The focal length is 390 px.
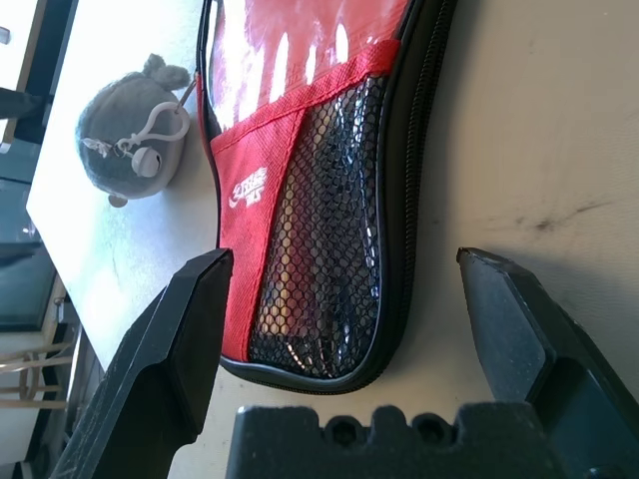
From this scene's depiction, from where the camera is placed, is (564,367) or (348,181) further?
(348,181)

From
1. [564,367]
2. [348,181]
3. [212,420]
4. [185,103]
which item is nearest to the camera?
[564,367]

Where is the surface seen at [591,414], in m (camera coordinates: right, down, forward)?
(0.051, 0.032, 0.071)

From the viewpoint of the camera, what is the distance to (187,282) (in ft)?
0.310

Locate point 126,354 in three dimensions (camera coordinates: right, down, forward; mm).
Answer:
(-36, 22, 75)

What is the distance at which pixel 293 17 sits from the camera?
0.616 feet

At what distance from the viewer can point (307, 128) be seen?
6.57 inches

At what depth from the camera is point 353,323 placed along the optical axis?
142 millimetres

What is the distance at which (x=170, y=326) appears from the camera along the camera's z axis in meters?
0.081

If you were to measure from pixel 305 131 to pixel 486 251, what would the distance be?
89mm

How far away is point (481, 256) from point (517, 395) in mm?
40

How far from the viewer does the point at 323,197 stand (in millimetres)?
158

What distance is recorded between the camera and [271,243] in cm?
17.2

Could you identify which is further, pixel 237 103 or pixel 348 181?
pixel 237 103

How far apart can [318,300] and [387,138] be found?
2.60 inches

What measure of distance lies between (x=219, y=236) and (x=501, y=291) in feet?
0.515

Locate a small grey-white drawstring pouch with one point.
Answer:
(131, 145)

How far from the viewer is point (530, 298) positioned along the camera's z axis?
3.55 inches
